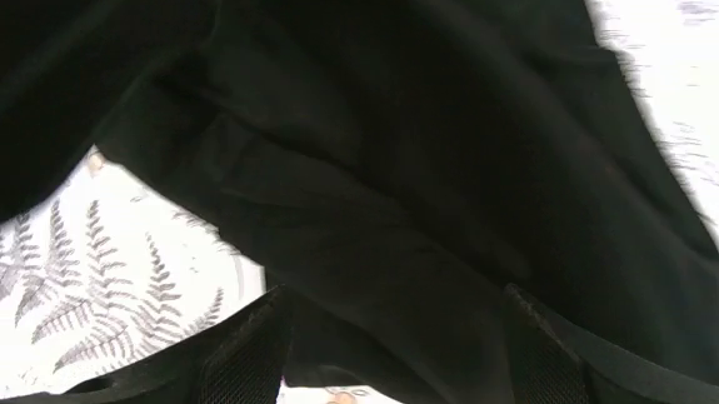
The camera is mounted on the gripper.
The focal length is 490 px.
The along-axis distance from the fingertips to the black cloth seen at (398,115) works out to 0.06 meters.
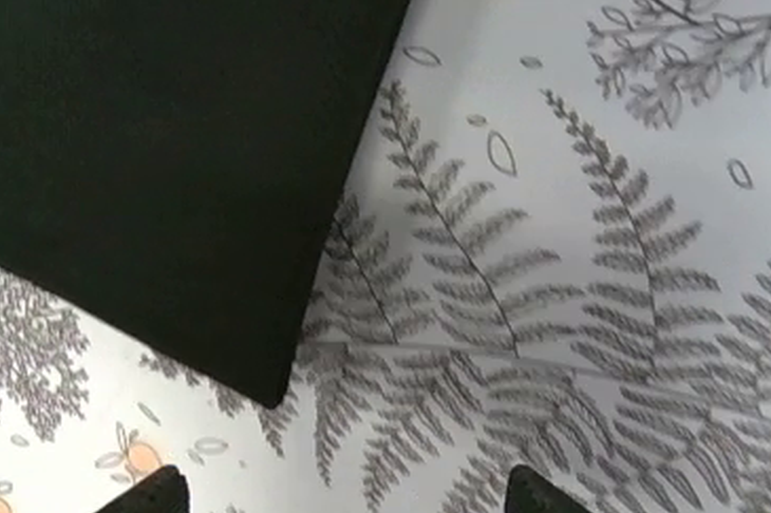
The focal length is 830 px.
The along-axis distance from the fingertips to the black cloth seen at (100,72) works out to 0.08 meters.
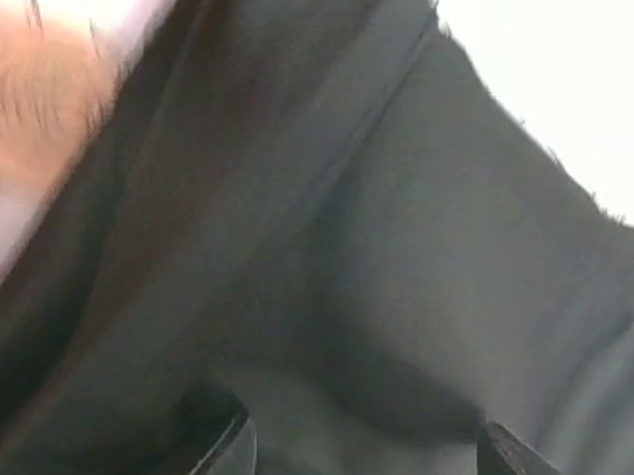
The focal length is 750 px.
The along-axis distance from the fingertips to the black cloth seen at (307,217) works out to 0.02 meters.
